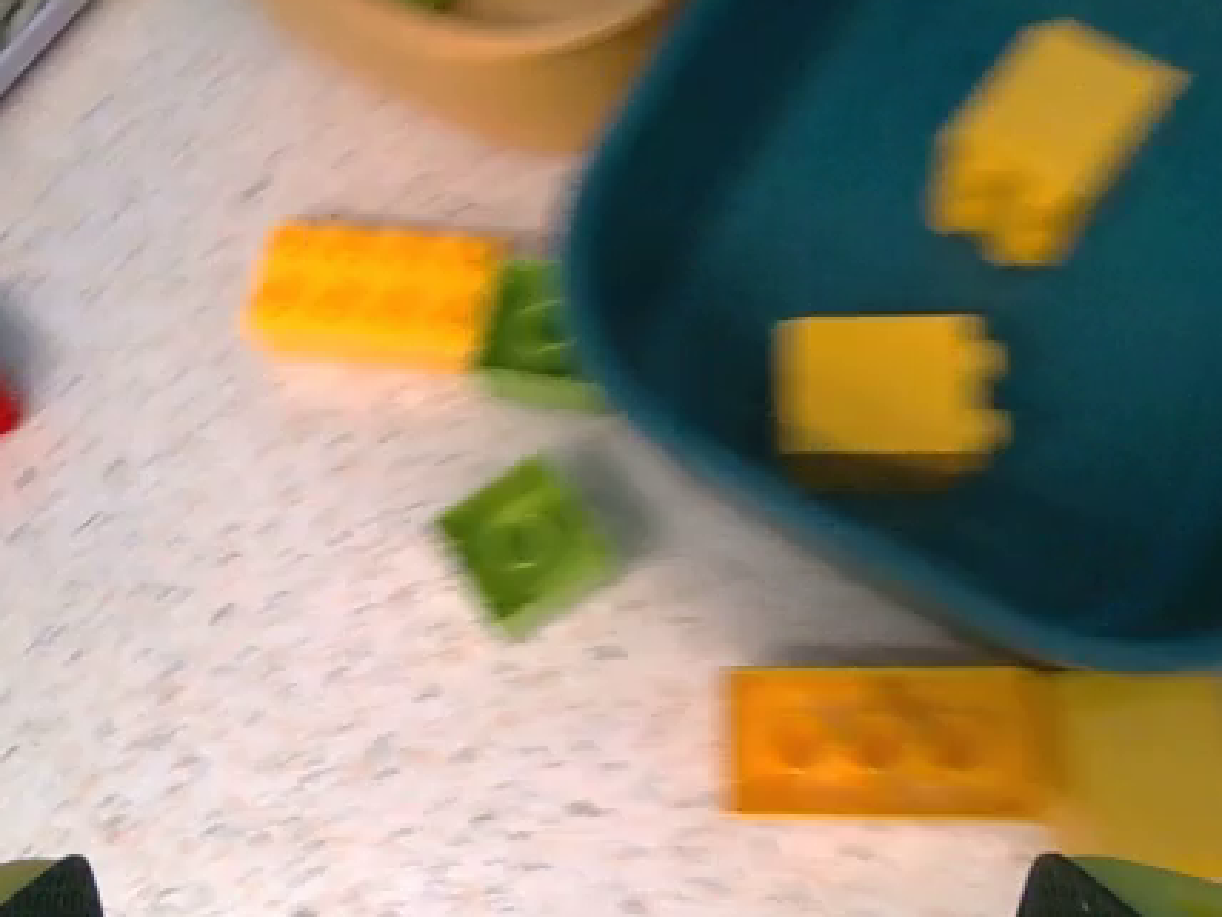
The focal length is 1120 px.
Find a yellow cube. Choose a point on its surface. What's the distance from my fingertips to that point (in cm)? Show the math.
Where the fingertips would meet: at (557, 915), depth: about 9.3 cm
Yellow cube: at (1060, 115), depth: about 25.0 cm
Ahead = object depth - fingertip depth = 25.0 - 9.3 = 15.7 cm
Right of the fingertips: about 11.6 cm
Down from the fingertips: about -12.1 cm
Straight-line distance = sqrt(ahead^2 + right^2 + down^2) = sqrt(15.7^2 + 11.6^2 + (-12.1)^2) = 23.0 cm
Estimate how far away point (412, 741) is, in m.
0.269
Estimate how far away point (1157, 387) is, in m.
0.261
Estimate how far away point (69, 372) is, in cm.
31.4
